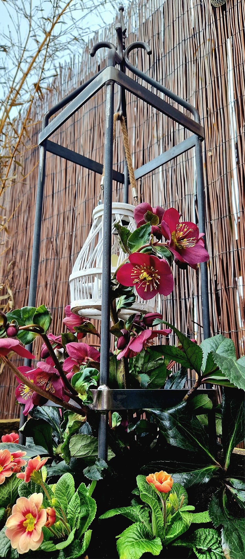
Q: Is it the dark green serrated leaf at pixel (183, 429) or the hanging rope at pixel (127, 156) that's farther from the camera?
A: The hanging rope
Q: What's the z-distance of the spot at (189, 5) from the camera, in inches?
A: 40.8 in
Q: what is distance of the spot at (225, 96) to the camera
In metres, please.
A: 0.901 m
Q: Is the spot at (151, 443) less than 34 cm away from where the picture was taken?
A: No
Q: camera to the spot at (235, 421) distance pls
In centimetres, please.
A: 52.4 cm
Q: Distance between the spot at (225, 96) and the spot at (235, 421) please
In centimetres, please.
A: 67.4 cm
